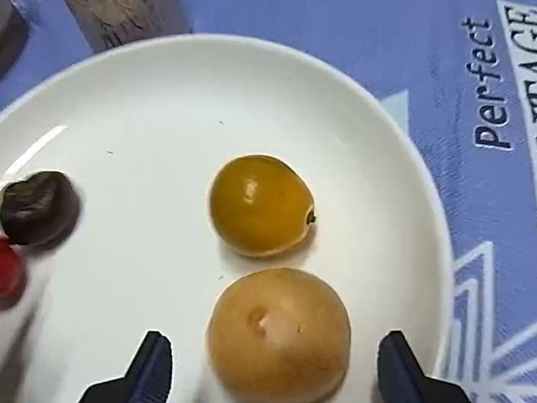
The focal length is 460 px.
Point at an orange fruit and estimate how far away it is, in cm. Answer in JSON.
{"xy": [259, 204], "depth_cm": 15.5}
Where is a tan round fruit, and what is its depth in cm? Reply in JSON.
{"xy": [279, 339], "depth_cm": 12.8}
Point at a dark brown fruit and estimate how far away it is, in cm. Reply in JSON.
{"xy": [40, 204], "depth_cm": 19.0}
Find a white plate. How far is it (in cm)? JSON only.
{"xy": [160, 94], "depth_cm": 22.9}
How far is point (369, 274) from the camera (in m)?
0.164
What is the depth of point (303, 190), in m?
0.162
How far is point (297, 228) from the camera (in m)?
0.157
